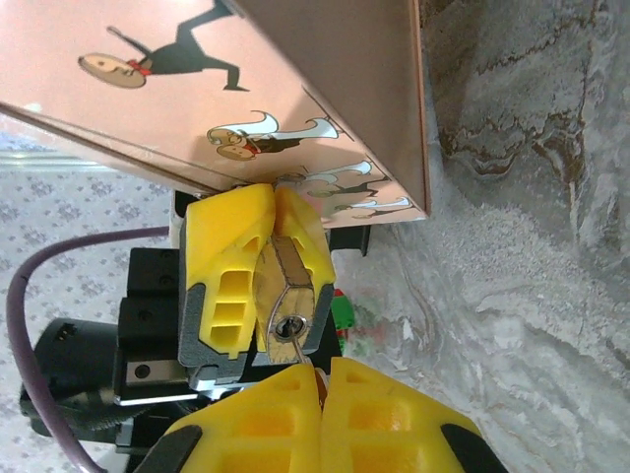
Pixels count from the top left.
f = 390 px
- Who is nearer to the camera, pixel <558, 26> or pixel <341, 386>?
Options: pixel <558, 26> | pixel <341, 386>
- pixel <341, 386>
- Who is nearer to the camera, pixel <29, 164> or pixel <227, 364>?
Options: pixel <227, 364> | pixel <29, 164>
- pixel <227, 364>
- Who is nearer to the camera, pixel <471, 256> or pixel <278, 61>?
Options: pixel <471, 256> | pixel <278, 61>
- pixel <278, 61>
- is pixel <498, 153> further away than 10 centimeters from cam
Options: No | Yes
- Yes
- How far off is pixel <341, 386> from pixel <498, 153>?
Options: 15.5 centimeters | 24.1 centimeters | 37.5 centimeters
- 15.5 centimeters
